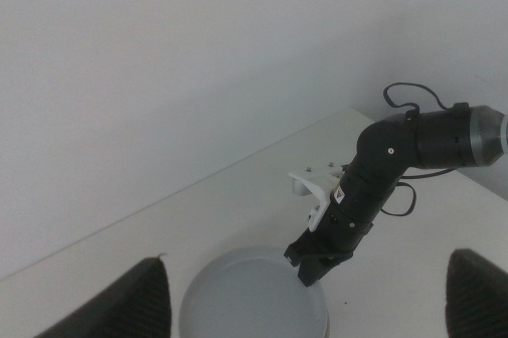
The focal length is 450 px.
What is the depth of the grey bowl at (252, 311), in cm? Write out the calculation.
Physical span ~ 19.3 cm
Edges: (183, 298), (324, 298)
Span in pixels = 324 - 183 = 141 px
Distance from the camera = focal length * physical span / span in pixels = 450 * 19.3 / 141 = 61.6 cm
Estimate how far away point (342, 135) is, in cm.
91.4
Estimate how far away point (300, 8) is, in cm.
75.3
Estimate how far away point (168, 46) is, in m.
0.63
